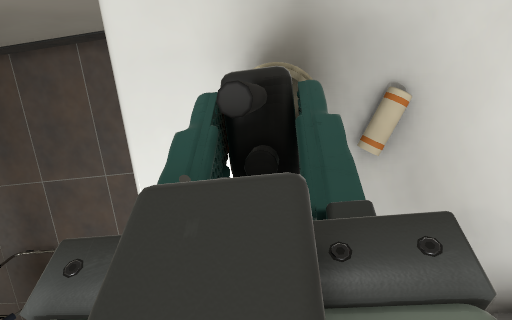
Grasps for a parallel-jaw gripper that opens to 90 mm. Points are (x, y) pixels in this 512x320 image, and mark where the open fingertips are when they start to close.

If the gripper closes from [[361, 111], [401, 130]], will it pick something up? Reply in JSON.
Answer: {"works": true}

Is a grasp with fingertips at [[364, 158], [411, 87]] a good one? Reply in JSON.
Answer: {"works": true}

